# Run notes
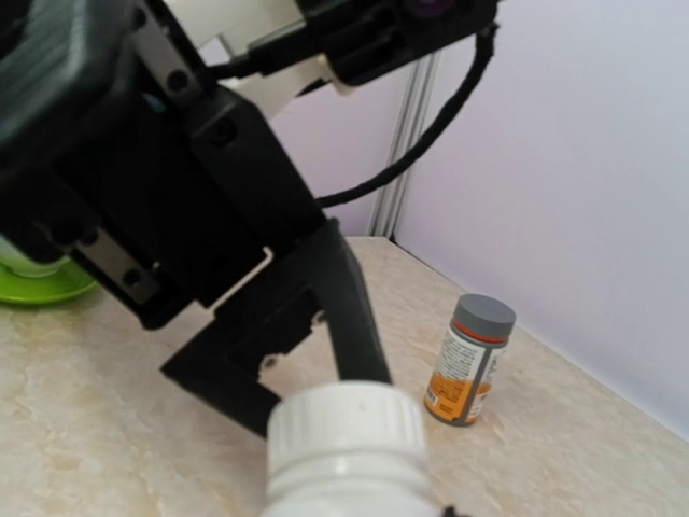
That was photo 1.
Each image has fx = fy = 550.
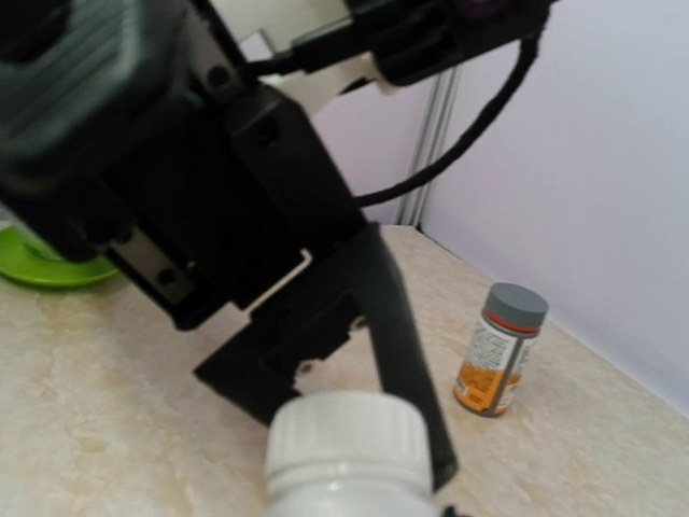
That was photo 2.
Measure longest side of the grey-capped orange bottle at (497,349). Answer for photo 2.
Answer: about 4.7 inches
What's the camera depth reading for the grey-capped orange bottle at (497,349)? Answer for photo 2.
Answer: about 17.2 inches
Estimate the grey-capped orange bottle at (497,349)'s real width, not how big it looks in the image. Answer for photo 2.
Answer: about 2.1 inches
